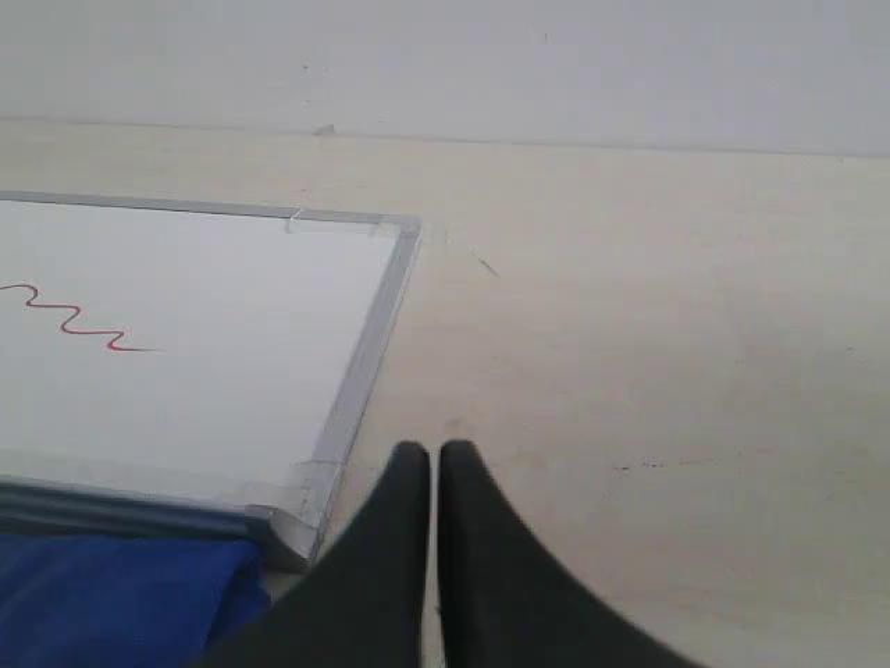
Question: Is the horizontal gap from the blue cloth at (x=91, y=601) to the right edge bigger than half the image width?
Answer: yes

Question: Compared with the spot now at the image centre, does the blue cloth at (x=91, y=601) slip out of the picture earlier or later when the camera turns left?
Answer: later

